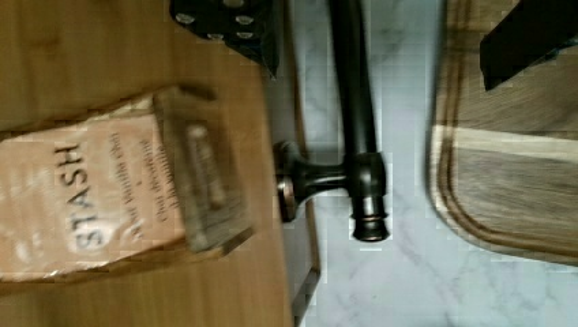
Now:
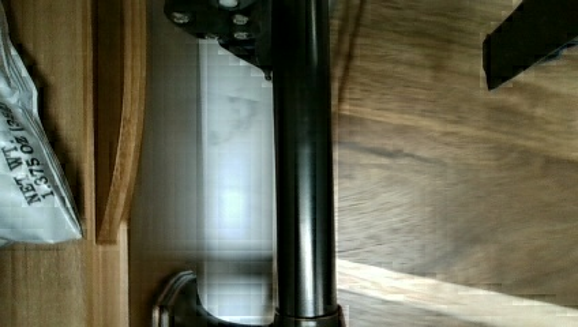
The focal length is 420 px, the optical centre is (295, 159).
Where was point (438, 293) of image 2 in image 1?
[552, 147]
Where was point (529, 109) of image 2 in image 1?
out of view
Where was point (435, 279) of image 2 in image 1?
[549, 138]
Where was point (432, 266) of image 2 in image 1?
[547, 129]
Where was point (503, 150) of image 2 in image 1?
out of view
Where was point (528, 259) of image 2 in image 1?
out of view
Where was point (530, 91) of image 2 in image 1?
out of view
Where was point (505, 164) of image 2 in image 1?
out of view
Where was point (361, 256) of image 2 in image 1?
[493, 127]
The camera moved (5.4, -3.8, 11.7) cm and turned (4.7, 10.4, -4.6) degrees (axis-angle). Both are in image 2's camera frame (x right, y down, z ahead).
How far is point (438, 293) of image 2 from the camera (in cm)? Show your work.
In image 1: (552, 147)
Lens distortion: small
Without the rotation = (552, 147) rotated by (-4.7, -10.4, 4.6) degrees = (456, 197)
Disparity in y = 197 - 293 = -96 px
Pixels from centre = 197 - 159 = 38 px
Depth = (focal length × move down - pixels from centre × move ahead) / disparity = (420 × (-3.8) - 38 × 11.7) / (-96) = (-1596 - 444.6) / (-96) = -2040.6 / (-96) = 21.3 cm
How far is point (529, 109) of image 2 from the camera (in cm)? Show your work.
In image 1: out of view, so can't triangulate
Estimated depth ≈ 21.6 cm
